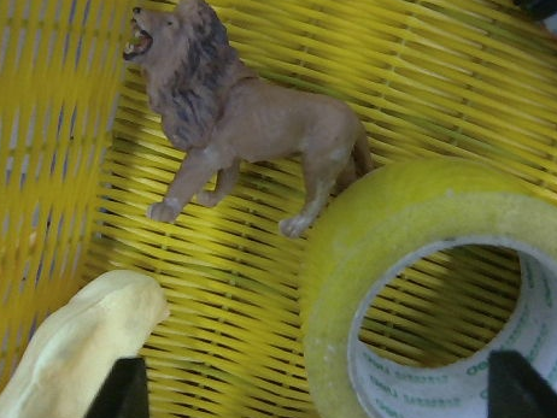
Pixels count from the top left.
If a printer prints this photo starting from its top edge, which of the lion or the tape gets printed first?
the lion
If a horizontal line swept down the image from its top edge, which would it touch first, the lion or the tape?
the lion
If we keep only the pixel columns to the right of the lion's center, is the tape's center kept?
yes
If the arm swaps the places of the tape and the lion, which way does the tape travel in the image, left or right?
left
